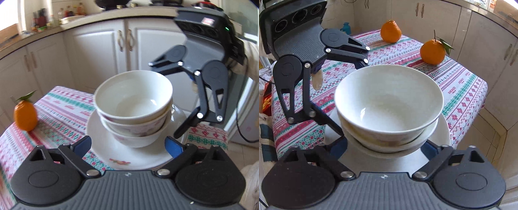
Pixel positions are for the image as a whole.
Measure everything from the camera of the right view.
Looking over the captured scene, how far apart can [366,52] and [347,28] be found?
1.656 meters

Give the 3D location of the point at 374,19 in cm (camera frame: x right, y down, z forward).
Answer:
(-16.0, -107.4, 129.5)

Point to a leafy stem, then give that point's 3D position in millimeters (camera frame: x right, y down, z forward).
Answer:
[445, 45], at (161, -167, 297)

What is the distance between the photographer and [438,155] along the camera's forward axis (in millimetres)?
76

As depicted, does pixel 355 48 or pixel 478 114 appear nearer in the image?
pixel 355 48

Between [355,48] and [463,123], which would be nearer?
[355,48]

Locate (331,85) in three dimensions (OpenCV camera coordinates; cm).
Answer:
(-13.7, -4.7, 27.5)

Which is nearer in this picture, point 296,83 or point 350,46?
point 296,83

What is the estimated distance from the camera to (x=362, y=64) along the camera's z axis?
0.185 m

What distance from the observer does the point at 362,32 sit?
157.8 centimetres

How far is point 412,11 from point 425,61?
0.915 metres

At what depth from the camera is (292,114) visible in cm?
10.8

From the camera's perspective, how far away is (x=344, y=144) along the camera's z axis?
11.6 centimetres

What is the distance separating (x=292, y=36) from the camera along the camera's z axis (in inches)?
4.33

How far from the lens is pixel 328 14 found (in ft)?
4.118

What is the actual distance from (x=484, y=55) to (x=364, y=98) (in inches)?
37.23

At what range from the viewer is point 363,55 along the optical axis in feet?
0.617

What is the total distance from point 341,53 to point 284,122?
0.198 metres
